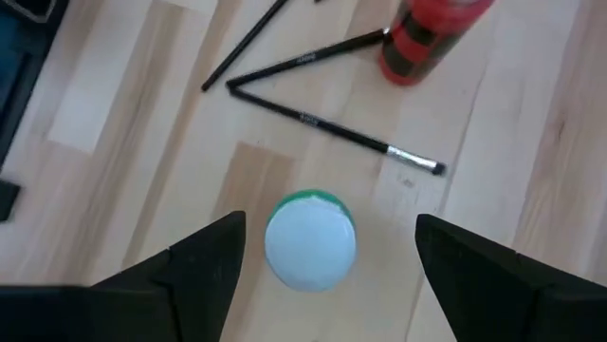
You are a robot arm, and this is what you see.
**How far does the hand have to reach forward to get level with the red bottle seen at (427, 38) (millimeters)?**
57mm

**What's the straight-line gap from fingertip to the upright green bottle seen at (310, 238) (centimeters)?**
2.2cm

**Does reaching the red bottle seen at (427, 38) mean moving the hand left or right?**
right

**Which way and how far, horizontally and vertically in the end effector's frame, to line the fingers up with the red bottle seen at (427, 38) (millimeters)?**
right 46mm, up 64mm

